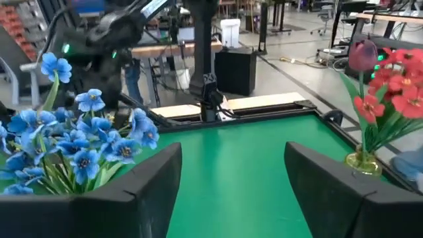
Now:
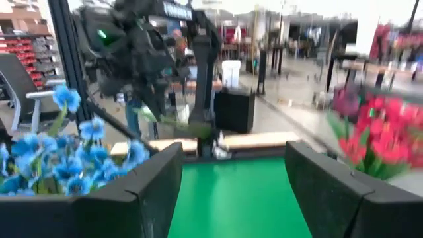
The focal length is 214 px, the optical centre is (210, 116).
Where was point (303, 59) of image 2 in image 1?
[307, 13]
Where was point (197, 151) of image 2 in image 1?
[201, 117]
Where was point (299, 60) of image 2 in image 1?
[302, 15]
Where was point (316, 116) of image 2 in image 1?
[320, 75]
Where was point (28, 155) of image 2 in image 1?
[28, 132]
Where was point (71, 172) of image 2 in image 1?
[76, 146]
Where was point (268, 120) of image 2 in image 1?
[271, 81]
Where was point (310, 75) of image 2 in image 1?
[314, 30]
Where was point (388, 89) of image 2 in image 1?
[397, 42]
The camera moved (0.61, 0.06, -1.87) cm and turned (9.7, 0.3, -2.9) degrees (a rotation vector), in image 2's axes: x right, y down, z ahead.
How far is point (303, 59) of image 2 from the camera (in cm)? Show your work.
Match in image 1: (307, 13)
Lens distortion: small
With the camera's turn undone = (307, 13) rotated by (-9.7, -0.3, 2.9) degrees = (304, 59)
Disparity in x = 304 - 303 = 1 px, too small to triangulate
Depth ~ 509.5 cm
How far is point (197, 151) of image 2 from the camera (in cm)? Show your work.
Match in image 1: (201, 117)
Lens distortion: small
With the camera's turn undone = (201, 117) rotated by (-9.7, -0.3, 2.9) degrees = (199, 153)
Disparity in x = 199 - 197 = 2 px, too small to triangulate
Depth ~ 74.0 cm
